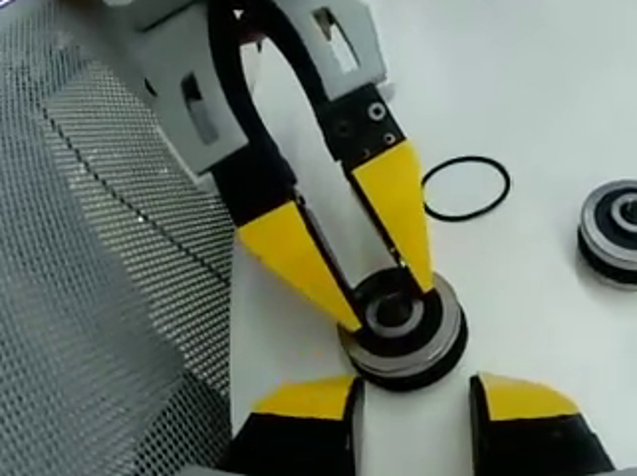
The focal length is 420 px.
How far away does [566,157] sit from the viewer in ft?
0.562

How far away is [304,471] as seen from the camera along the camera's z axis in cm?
7.4

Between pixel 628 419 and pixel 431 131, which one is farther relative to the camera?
pixel 431 131

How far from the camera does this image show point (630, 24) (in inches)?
8.98

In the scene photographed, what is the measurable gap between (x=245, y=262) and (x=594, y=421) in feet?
0.544

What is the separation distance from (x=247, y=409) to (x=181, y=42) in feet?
0.430

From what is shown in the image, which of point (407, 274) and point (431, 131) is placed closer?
point (407, 274)

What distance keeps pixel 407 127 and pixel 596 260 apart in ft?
0.461

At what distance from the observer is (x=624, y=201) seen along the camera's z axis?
0.119 meters

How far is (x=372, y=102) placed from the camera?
0.405 feet

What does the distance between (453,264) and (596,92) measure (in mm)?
144

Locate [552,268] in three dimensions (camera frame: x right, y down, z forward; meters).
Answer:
(0.086, 0.014, 0.139)

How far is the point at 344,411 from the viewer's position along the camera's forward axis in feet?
0.307

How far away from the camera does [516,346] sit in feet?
0.415

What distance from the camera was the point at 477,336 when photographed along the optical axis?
5.34 inches

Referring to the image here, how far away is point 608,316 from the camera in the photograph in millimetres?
117

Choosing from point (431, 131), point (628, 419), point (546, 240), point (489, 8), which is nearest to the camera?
point (628, 419)

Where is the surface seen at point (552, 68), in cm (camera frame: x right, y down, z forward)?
(14.8, -10.8, 22.3)

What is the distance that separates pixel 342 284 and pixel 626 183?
0.365 ft

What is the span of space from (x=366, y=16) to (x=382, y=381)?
11.9 cm

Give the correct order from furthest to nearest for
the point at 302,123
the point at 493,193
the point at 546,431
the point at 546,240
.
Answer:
the point at 302,123 → the point at 493,193 → the point at 546,240 → the point at 546,431

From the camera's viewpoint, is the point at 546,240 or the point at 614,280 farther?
the point at 546,240

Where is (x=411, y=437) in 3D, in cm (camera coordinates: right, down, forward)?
(2.7, 6.5, 12.2)
